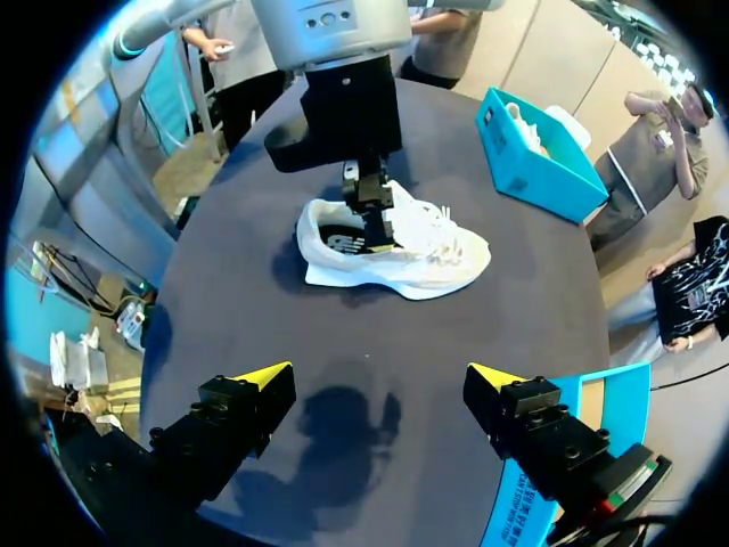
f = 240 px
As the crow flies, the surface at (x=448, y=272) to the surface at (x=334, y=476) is 13.1 in.
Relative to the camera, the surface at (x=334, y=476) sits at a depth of 9.7 in.
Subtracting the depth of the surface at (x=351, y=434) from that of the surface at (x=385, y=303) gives 3.0 in.
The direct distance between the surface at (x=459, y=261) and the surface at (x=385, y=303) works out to 4.8 in.
